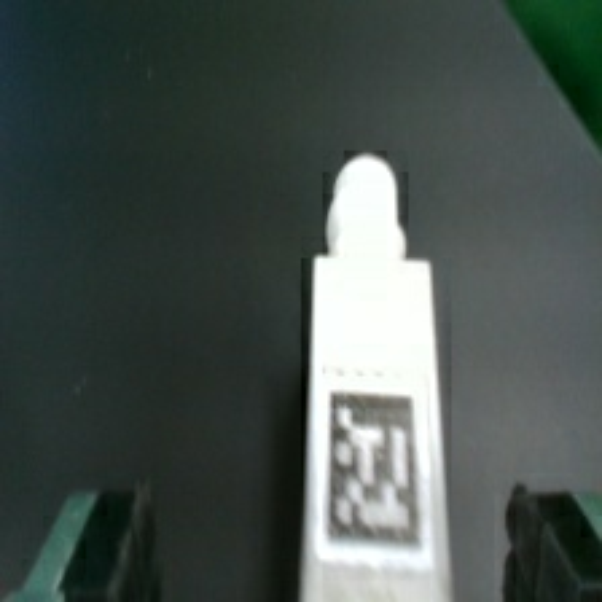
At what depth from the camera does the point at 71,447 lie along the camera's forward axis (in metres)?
0.128

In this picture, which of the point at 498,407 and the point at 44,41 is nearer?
the point at 498,407

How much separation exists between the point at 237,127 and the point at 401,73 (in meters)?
0.066

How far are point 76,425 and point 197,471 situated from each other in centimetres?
3.9

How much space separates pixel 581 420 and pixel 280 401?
0.295 ft

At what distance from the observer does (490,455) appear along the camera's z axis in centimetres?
12.4

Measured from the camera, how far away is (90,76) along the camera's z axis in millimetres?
172

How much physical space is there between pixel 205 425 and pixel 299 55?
0.305ft

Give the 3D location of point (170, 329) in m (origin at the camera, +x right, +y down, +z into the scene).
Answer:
(-0.044, 0.006, 0.138)

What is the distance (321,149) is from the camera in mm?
159

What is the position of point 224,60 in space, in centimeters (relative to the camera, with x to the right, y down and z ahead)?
(-3.3, -5.4, 17.3)

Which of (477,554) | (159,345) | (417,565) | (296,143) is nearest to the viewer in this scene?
(417,565)

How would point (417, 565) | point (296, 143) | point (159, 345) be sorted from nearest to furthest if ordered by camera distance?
point (417, 565) < point (159, 345) < point (296, 143)

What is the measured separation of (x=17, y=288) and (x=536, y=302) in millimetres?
173

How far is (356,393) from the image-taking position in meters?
0.099

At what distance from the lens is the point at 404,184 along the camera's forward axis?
6.04 inches

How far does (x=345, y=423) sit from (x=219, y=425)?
4.8 centimetres

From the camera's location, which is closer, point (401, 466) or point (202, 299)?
point (401, 466)

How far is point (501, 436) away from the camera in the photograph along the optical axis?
126 mm

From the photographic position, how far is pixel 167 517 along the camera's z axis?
0.398 ft

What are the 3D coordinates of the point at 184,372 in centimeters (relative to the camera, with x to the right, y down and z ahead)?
(-3.8, 1.4, 13.4)

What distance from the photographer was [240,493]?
4.83 inches

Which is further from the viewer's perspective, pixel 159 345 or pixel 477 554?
pixel 159 345
